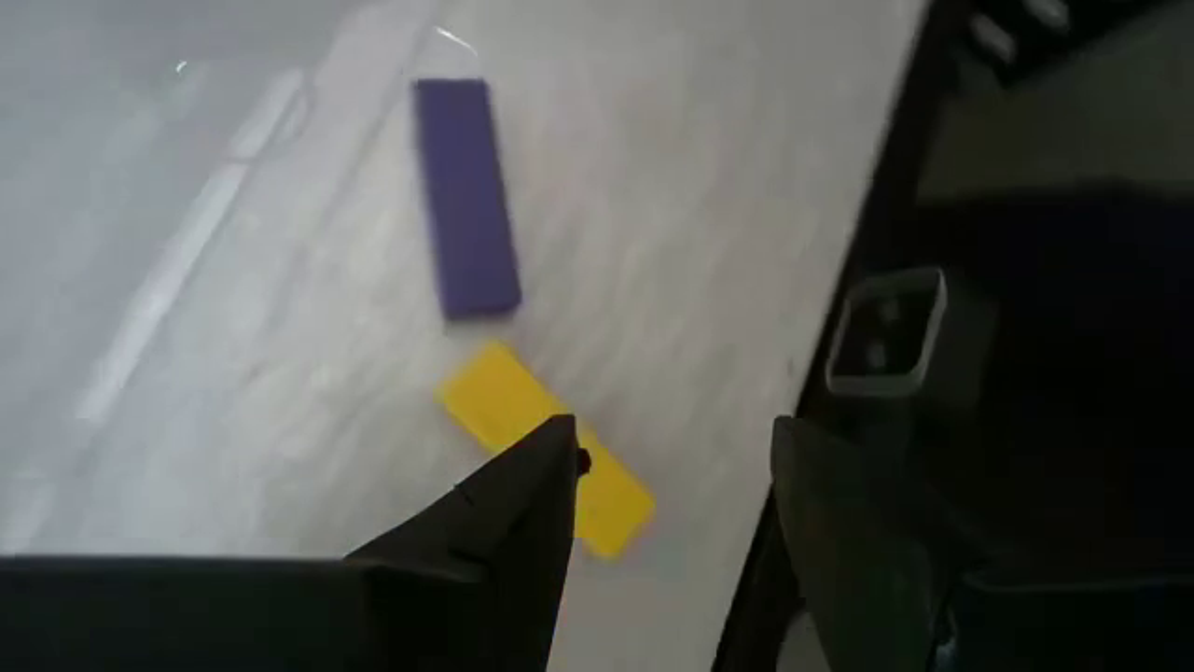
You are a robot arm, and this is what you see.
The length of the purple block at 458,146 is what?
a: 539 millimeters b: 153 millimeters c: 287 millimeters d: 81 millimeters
d
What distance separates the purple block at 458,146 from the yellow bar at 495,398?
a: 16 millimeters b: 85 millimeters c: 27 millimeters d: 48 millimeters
b
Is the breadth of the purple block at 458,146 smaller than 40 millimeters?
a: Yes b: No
a
